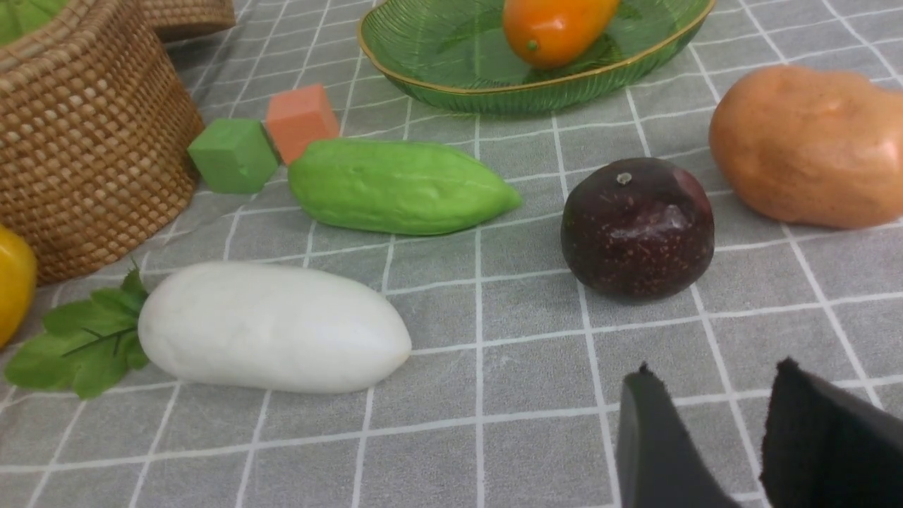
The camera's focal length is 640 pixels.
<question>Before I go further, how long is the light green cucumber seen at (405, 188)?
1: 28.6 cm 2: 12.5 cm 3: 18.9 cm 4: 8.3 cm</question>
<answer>2: 12.5 cm</answer>
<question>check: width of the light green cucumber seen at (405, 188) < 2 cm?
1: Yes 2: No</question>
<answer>2: No</answer>
